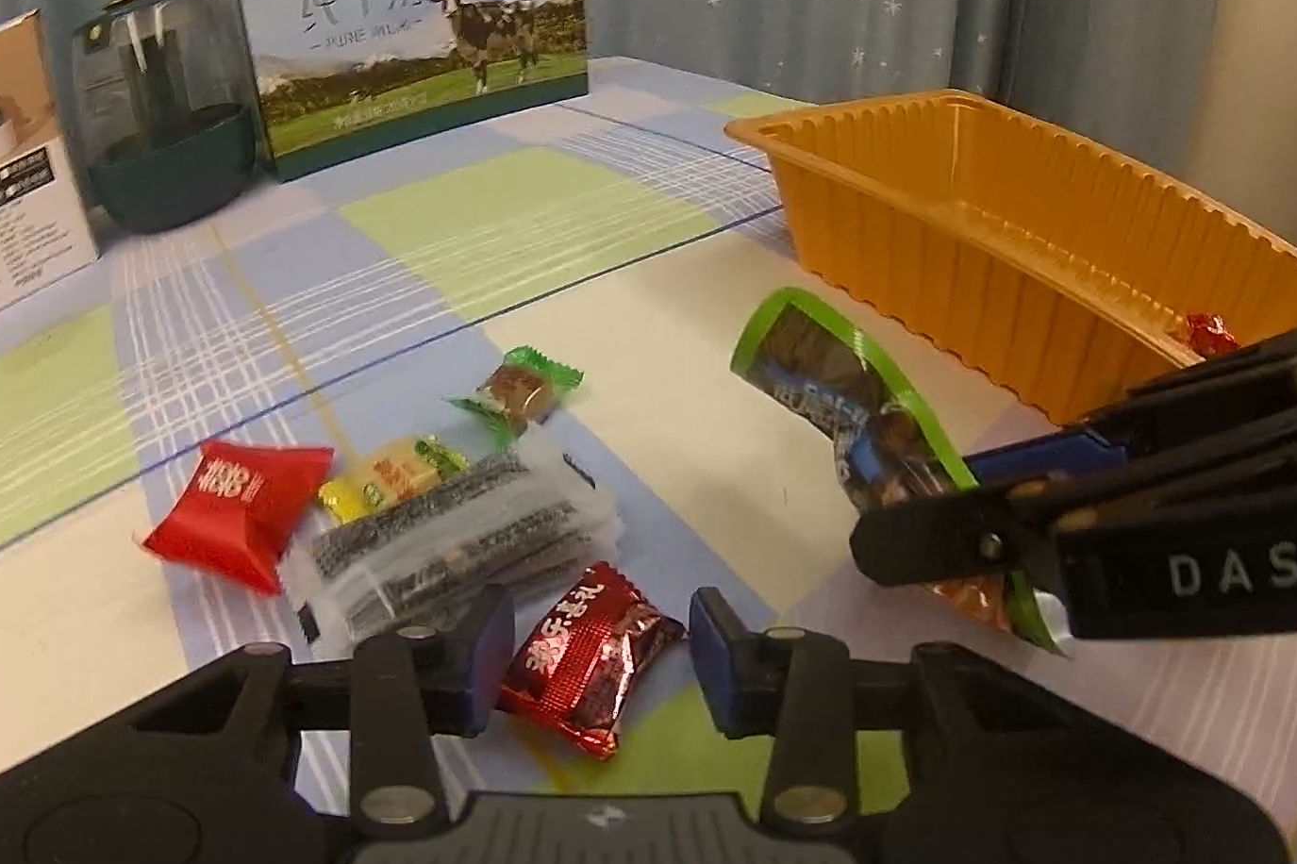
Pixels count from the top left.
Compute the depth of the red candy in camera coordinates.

15.5 centimetres or so.

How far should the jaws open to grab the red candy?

I'd estimate 2.6 centimetres.

